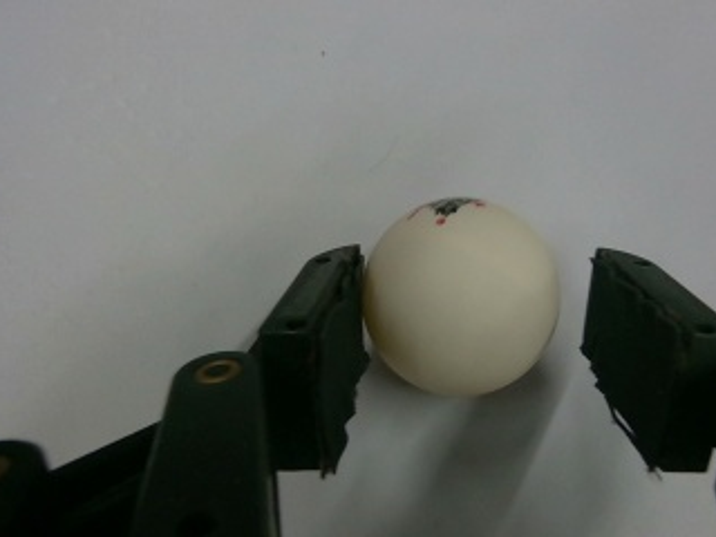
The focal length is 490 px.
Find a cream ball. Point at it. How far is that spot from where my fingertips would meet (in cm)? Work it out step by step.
Where the fingertips would meet: at (473, 301), depth ~ 11.4 cm
Cream ball: at (462, 296), depth ~ 8.2 cm
Forward = object depth - fingertip depth = 8.2 - 11.4 = -3.2 cm
Right of the fingertips ~ -0.5 cm
Down from the fingertips ~ -0.3 cm
Total distance = sqrt(forward**2 + right**2 + down**2) = sqrt((-3.2)**2 + (-0.5)**2 + (-0.3)**2) = 3.3 cm
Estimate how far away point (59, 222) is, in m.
0.121
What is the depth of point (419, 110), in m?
0.146
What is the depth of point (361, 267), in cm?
9.0
